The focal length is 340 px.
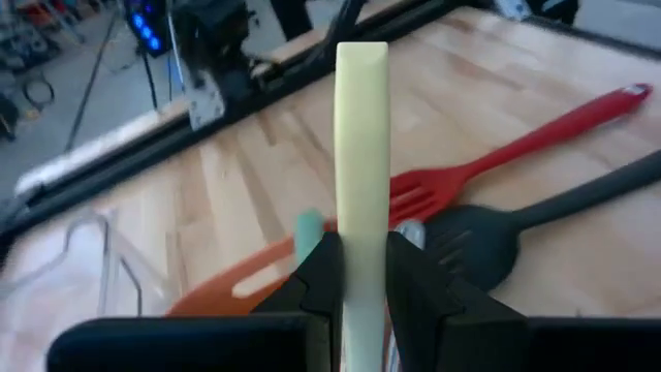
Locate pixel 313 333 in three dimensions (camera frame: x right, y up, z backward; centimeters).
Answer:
(-0.3, -1.8, -4.3)

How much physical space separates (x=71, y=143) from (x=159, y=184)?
3156mm

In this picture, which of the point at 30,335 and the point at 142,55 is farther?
the point at 142,55

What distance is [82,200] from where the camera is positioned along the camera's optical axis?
45.5cm

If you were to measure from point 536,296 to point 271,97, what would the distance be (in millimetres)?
400

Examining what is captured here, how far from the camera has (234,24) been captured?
0.418 m

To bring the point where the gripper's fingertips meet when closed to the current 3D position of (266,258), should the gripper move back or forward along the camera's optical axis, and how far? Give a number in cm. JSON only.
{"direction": "forward", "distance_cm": 9.3}

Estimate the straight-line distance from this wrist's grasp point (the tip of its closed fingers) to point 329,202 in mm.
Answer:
214

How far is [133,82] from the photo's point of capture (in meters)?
3.404

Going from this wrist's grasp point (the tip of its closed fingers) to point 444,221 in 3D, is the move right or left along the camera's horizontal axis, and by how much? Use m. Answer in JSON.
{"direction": "right", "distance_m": 0.071}

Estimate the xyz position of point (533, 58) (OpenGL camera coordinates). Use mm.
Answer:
(228, 149, -377)

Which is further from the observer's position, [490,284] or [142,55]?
[142,55]

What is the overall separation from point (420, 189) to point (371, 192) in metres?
0.206

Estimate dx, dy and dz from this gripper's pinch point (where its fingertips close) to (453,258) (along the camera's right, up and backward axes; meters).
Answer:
(0.069, -0.027, -0.111)

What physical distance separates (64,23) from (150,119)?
5.602 metres

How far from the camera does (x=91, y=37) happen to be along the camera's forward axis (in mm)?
4688

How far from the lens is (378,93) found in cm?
8.5

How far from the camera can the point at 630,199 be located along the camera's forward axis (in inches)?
9.28

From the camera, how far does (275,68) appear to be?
0.512 meters

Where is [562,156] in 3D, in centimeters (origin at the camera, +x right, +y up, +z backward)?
(19.2, 2.7, -27.8)

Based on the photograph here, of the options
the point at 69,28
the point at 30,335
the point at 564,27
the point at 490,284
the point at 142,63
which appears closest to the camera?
the point at 490,284

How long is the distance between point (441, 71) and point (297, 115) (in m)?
0.190

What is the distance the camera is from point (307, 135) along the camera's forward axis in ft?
1.336

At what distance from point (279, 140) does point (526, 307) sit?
31.3 cm

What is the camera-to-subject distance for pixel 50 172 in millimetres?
538

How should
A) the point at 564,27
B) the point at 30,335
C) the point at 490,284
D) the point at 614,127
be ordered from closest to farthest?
the point at 490,284 < the point at 614,127 < the point at 30,335 < the point at 564,27

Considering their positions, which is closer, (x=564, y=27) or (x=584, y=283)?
(x=584, y=283)
